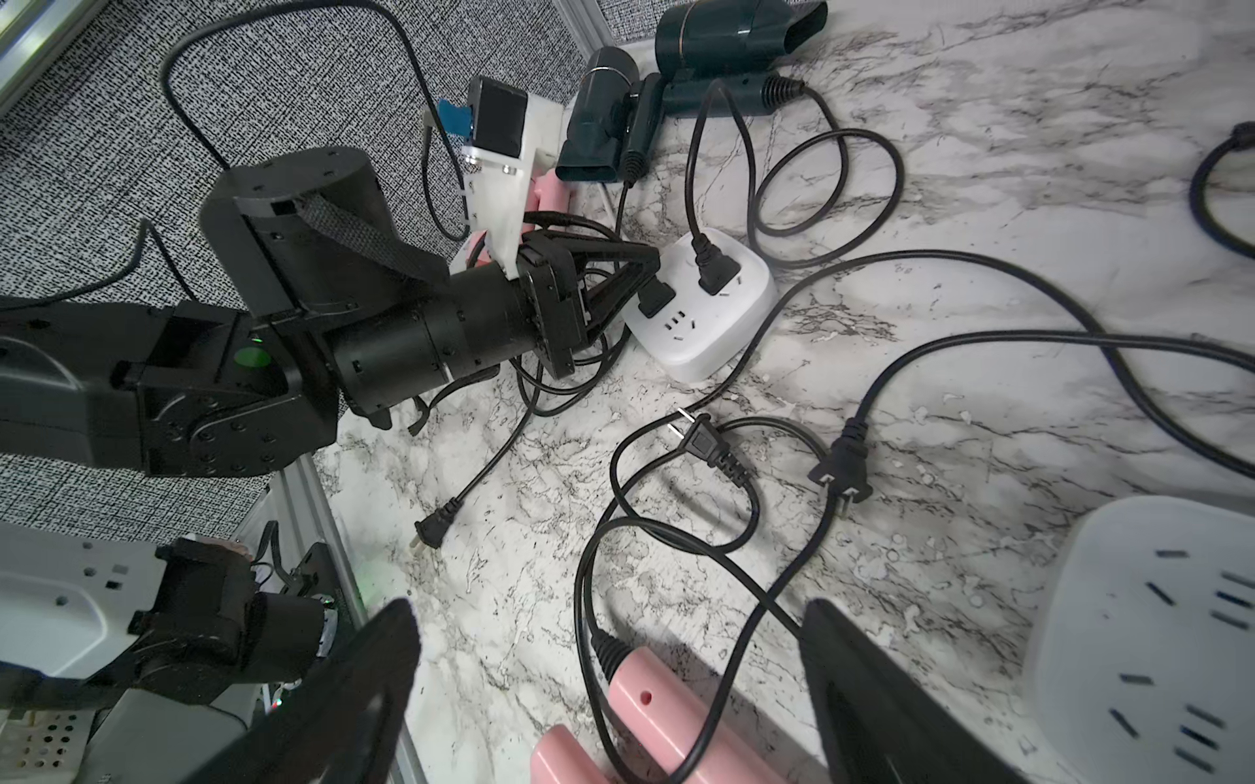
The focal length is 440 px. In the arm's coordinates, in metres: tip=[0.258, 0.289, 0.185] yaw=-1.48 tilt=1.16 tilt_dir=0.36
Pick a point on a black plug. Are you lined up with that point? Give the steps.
Black plug: at (838, 472)
Going straight down, the gripper lands at: (795, 683)
Offset right in the picture ≈ 0.046 m
Offset up in the picture ≈ 0.085 m
Picture right, in the arm's axes = (cos(yaw), sin(yaw)) = (cos(-1.48), sin(-1.48)) = (0.091, -0.996)
Picture up, in the arm's axes = (-sin(yaw), cos(yaw)) = (0.996, 0.091)
Move = offset right · picture right + offset up · picture up = 0.046 · (0.091, -0.996) + 0.085 · (0.996, 0.091) = (0.089, -0.038) m
New position = tip + move = (0.258, 0.289) + (0.089, -0.038) = (0.347, 0.251) m
Distance to move = √(0.089² + (-0.038)²) = 0.097 m
Lined up (within 0.02 m)? 0.097 ≥ 0.02, so no
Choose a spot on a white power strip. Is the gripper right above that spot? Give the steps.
White power strip: at (703, 328)
Going straight down, the gripper lands at: (795, 683)
Offset right in the picture ≈ -0.011 m
Offset up in the picture ≈ 0.192 m
Picture right, in the arm's axes = (cos(yaw), sin(yaw)) = (cos(-1.48), sin(-1.48)) = (0.091, -0.996)
Picture up, in the arm's axes = (-sin(yaw), cos(yaw)) = (0.996, 0.091)
Move = offset right · picture right + offset up · picture up = -0.011 · (0.091, -0.996) + 0.192 · (0.996, 0.091) = (0.190, 0.028) m
New position = tip + move = (0.258, 0.289) + (0.190, 0.028) = (0.448, 0.317) m
Distance to move = √(0.190² + 0.028²) = 0.192 m
Lined up (within 0.02 m)? 0.192 ≥ 0.02, so no
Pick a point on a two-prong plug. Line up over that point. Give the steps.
Two-prong plug: at (703, 442)
Going straight down, the gripper lands at: (795, 683)
Offset right in the picture ≈ -0.024 m
Offset up in the picture ≈ 0.119 m
Picture right, in the arm's axes = (cos(yaw), sin(yaw)) = (cos(-1.48), sin(-1.48)) = (0.091, -0.996)
Picture up, in the arm's axes = (-sin(yaw), cos(yaw)) = (0.996, 0.091)
Move = offset right · picture right + offset up · picture up = -0.024 · (0.091, -0.996) + 0.119 · (0.996, 0.091) = (0.116, 0.035) m
New position = tip + move = (0.258, 0.289) + (0.116, 0.035) = (0.374, 0.324) m
Distance to move = √(0.116² + 0.035²) = 0.121 m
Lined up before the move (within 0.02 m)? 0.121 ≥ 0.02, so no
